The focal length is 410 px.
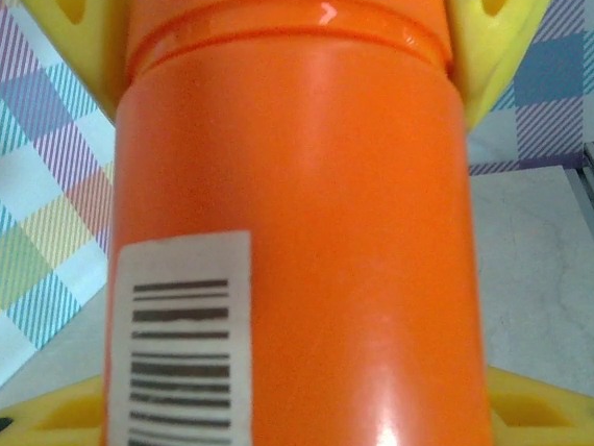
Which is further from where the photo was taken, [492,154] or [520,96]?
[492,154]

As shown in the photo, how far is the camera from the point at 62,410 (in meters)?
0.069

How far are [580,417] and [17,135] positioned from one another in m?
0.717

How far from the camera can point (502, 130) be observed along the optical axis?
0.641 metres

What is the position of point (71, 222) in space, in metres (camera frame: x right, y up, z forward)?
(-0.364, 0.001, 0.659)

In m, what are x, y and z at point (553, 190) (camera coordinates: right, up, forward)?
(0.341, 0.044, 0.536)

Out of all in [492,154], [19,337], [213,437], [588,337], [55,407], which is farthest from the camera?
[492,154]

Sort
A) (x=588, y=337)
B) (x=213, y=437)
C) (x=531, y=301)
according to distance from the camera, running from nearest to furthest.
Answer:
(x=213, y=437)
(x=588, y=337)
(x=531, y=301)

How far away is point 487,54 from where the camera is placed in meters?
0.061

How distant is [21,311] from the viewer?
57.6cm

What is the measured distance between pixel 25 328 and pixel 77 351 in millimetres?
91

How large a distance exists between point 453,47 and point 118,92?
2.08 inches

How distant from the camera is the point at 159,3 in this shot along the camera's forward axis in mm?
54

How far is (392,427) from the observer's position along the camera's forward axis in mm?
46

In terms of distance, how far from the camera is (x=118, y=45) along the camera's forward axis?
0.060 metres

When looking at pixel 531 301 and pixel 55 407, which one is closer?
pixel 55 407

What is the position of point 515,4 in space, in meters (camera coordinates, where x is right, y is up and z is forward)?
(0.031, 0.031, 0.057)

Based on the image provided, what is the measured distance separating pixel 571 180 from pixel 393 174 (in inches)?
24.96

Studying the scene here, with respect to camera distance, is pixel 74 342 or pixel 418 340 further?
pixel 74 342

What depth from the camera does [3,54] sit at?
23.22 inches

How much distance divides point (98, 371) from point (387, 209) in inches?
22.10

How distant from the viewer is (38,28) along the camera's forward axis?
641 mm
